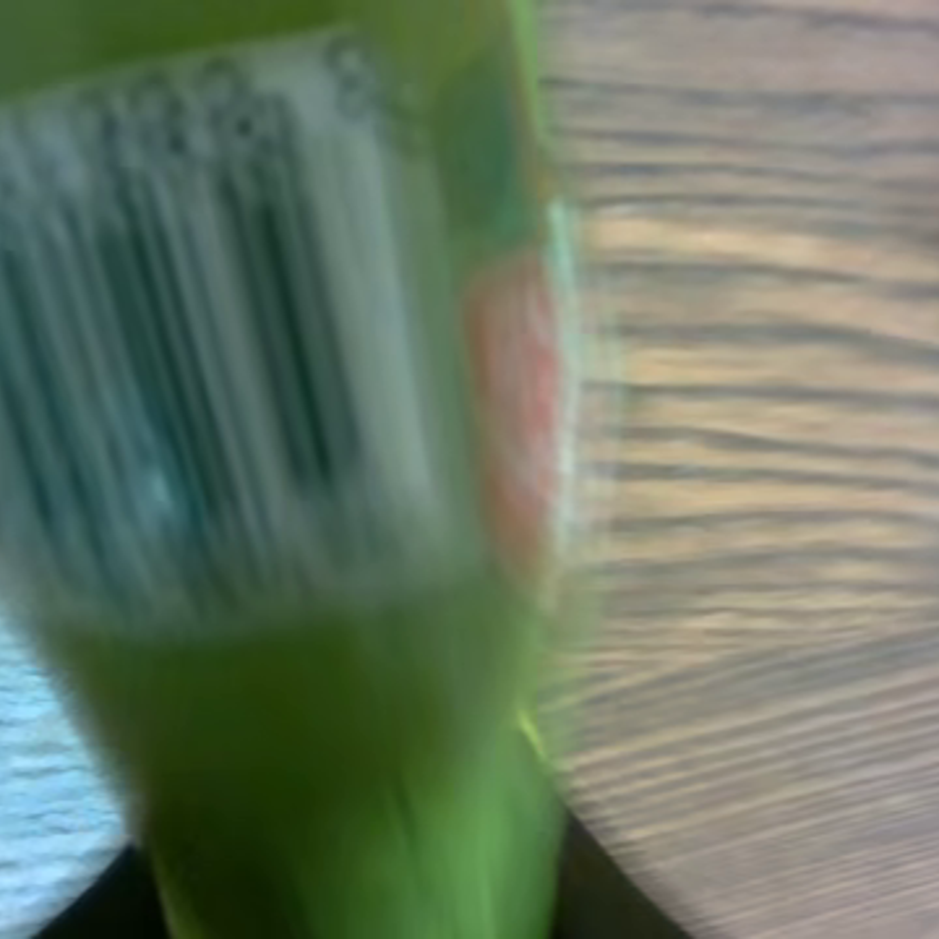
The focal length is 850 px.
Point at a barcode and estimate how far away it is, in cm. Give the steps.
Pixel: (136, 382)
Edges: (53, 90), (161, 622)
Apparent size = √((161 - 53)² + (622 - 90)²) = 543 px
True size ≈ 5.7 cm
Distance from the camera = focal length · true size / apparent size = 850 · 5.7 / 543 = 8.9 cm
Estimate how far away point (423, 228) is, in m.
0.097
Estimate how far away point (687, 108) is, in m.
0.109
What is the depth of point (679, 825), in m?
0.160
